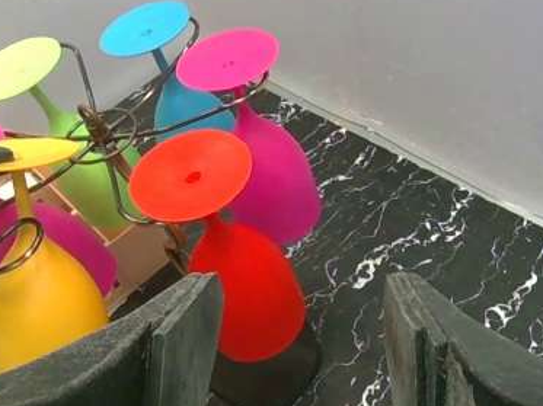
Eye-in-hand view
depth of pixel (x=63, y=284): 381mm
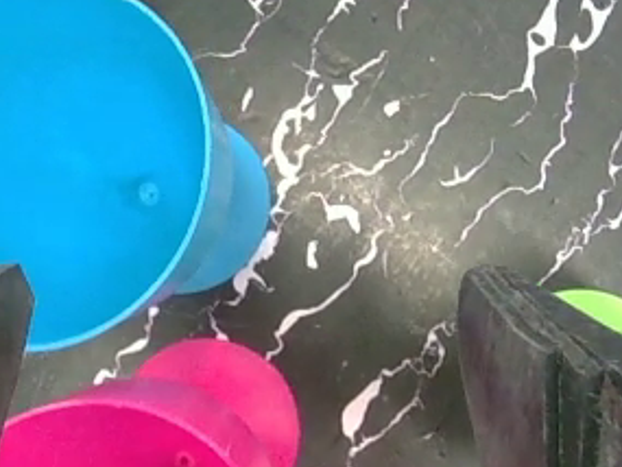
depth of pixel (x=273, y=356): 351mm
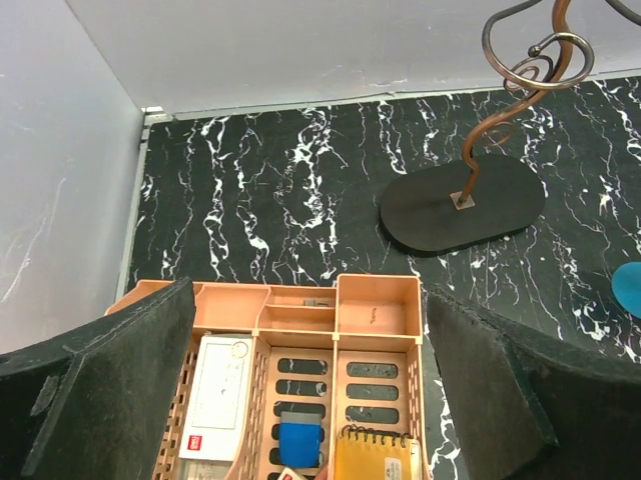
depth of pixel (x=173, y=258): 531mm
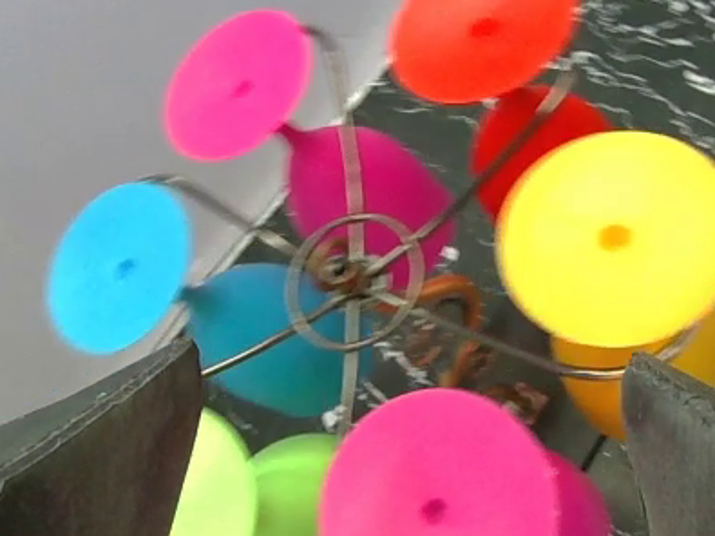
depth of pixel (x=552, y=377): 531mm
